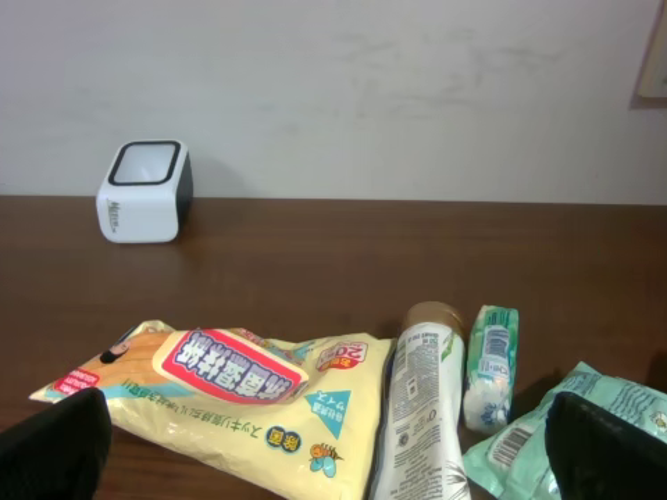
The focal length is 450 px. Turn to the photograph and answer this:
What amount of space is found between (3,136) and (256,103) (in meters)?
0.364

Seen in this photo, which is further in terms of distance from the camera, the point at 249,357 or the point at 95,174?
the point at 95,174

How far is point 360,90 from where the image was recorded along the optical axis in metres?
0.560

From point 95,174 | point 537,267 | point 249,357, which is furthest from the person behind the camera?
point 95,174

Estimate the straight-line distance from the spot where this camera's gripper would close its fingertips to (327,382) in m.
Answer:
0.200

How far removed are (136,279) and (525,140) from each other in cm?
49.5

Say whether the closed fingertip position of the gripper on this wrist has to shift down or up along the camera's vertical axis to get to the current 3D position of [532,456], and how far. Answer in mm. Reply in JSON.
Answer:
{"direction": "down", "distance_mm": 76}

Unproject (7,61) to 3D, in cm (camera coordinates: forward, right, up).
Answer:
(56.4, -41.8, 24.1)

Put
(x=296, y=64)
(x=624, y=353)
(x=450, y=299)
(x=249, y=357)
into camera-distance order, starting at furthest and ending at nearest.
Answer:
(x=296, y=64) > (x=450, y=299) > (x=624, y=353) > (x=249, y=357)

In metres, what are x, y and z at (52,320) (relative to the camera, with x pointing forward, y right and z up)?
(0.399, -0.253, -0.063)

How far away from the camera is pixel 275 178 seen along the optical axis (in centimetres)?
62.3

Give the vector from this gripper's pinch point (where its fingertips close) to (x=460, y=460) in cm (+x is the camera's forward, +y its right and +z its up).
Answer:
(14.1, 6.8, -7.6)

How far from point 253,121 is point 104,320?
1.028 ft

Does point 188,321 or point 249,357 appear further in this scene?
point 188,321

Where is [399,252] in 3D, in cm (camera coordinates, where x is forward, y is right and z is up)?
(50.2, 7.3, -0.2)

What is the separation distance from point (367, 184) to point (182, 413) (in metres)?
0.423

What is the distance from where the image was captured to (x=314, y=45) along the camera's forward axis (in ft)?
1.761

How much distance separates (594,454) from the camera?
8.0 cm

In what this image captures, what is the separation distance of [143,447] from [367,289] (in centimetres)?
23.5

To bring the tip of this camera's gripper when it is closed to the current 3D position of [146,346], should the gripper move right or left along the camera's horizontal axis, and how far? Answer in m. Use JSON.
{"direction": "left", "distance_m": 0.124}

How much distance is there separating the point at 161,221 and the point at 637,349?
0.476 metres

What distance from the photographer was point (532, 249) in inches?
20.02

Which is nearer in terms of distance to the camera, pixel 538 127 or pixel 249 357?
pixel 249 357

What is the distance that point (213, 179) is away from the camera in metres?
0.629

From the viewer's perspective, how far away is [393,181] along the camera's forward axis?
61.7cm

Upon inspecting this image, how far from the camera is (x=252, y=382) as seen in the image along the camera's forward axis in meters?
0.290

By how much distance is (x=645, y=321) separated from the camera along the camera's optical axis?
397 millimetres
